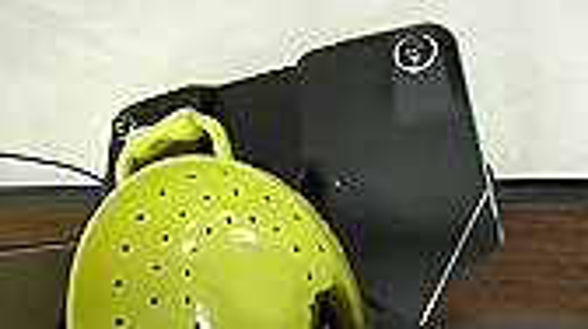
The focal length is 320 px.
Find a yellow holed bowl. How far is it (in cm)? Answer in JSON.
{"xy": [208, 253], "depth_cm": 15.3}
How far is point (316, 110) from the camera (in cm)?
46.8
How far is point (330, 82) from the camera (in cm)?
46.8
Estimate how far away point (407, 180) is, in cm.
40.4
